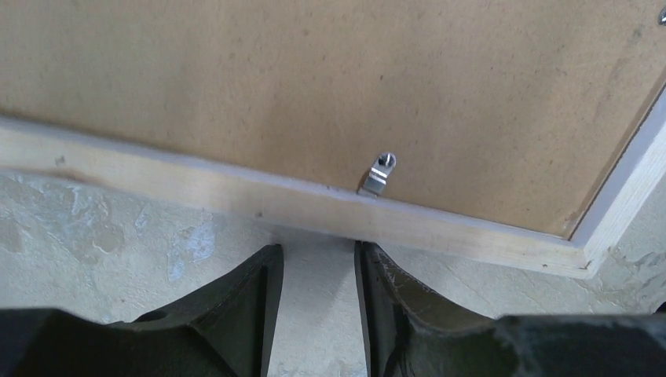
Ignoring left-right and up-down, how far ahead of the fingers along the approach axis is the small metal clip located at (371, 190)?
1.2 centimeters

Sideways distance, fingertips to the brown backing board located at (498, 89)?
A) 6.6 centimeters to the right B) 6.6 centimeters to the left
A) 6.6 centimeters to the right

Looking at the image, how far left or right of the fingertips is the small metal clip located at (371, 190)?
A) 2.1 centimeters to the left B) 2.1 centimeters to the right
B) 2.1 centimeters to the right

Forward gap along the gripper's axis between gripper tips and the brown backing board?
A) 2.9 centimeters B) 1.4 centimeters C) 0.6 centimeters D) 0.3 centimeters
A) 2.9 centimeters

